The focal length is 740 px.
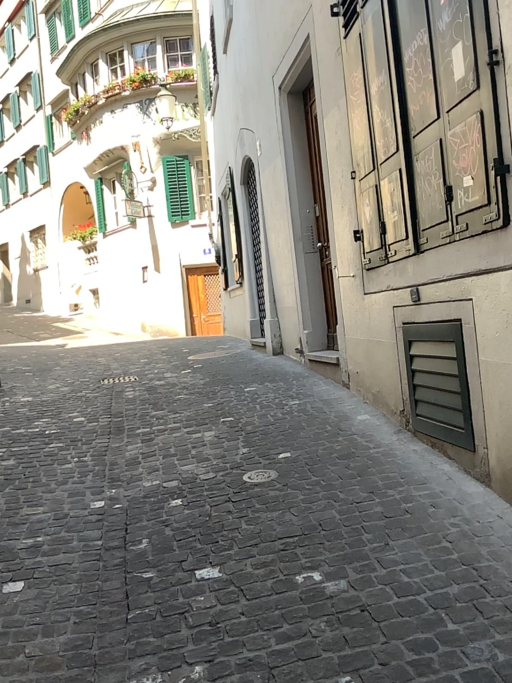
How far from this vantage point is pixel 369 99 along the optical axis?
436cm

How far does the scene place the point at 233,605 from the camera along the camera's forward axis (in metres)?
2.66

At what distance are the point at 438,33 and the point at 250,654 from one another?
2.72 meters

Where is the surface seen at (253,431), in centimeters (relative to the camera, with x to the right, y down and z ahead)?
(-1, 59, 490)

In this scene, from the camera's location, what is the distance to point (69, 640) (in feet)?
8.37

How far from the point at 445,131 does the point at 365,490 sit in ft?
5.69

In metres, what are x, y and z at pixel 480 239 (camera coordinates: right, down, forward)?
(0.97, -0.44, 3.18)

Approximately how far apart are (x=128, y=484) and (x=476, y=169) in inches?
95.6

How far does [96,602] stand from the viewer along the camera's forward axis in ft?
9.20

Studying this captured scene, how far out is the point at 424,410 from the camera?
416 cm

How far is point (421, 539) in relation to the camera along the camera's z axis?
9.81 feet

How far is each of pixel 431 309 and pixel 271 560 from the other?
63.9 inches

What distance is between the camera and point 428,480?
3621 millimetres

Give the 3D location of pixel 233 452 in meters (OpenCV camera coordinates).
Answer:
(-0.14, 0.66, 4.50)

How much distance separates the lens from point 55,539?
3408 mm

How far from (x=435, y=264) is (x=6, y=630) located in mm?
2521

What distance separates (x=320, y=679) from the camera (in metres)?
2.18
